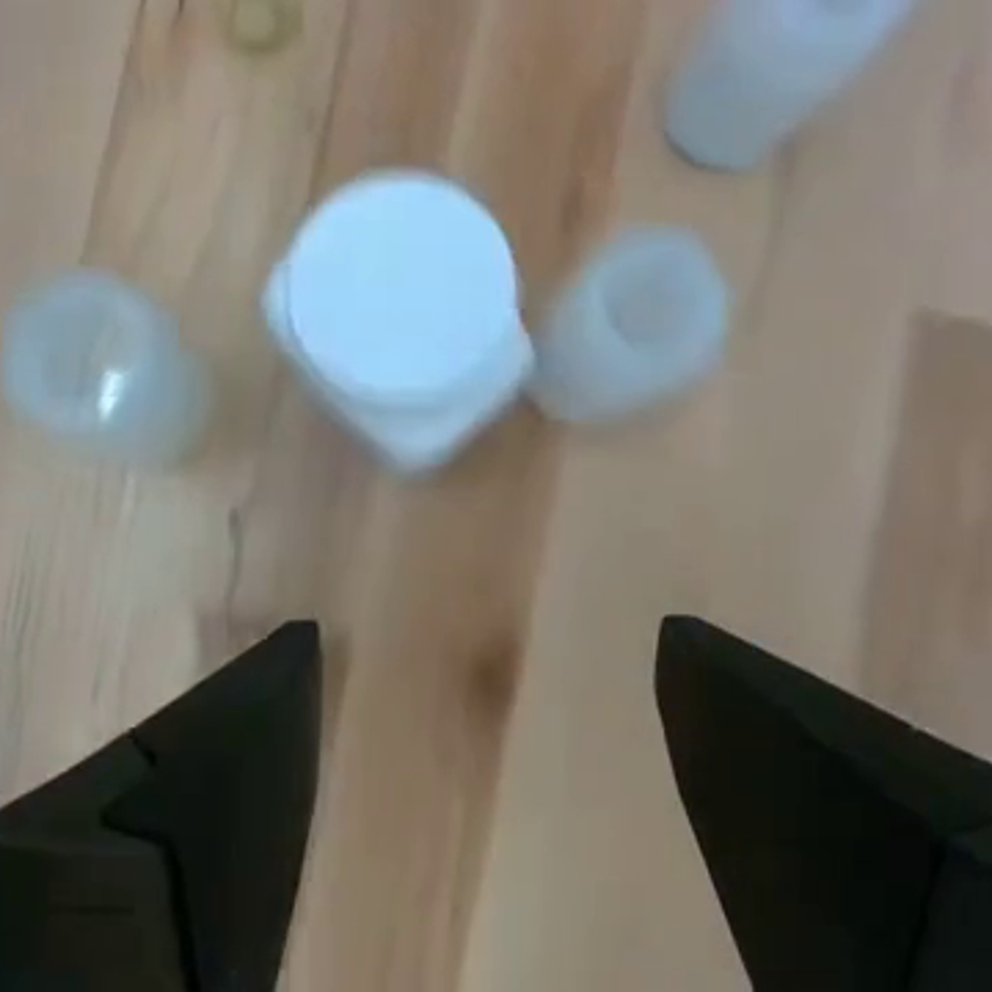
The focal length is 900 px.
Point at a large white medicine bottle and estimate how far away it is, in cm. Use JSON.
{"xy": [398, 312], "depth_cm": 15.1}
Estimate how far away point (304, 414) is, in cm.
23.0
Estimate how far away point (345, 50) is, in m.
0.23
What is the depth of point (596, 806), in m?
0.23
